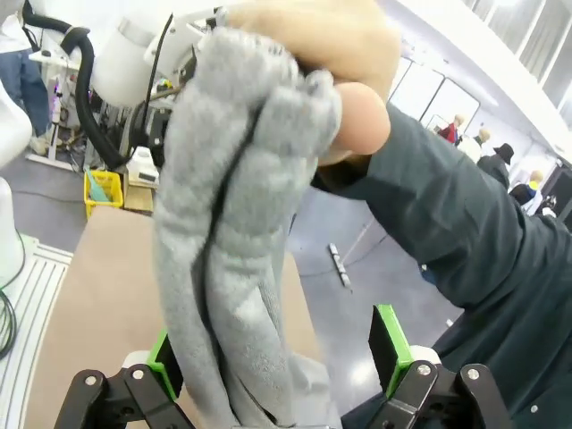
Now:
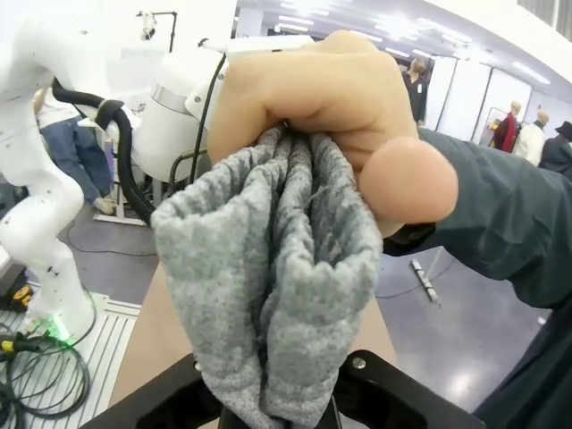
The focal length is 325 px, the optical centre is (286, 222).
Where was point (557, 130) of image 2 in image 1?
[495, 149]
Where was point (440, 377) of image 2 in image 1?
[345, 362]
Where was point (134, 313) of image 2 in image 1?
[65, 261]
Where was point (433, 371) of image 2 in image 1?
[338, 355]
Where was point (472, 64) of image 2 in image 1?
[425, 70]
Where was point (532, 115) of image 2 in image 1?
[473, 130]
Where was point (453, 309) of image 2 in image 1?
[364, 297]
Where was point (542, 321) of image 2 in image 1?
[450, 322]
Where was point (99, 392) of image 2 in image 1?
[25, 340]
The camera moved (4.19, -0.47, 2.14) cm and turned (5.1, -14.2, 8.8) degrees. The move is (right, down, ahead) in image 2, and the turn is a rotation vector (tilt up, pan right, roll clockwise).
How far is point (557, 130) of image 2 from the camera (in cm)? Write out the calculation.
Same point in image 1: (495, 149)
Lens distortion: too large to triangulate
Depth ≈ 238.1 cm
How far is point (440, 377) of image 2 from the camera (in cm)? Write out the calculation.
Same point in image 1: (345, 362)
Lens distortion: too large to triangulate
Depth ≈ 163.2 cm
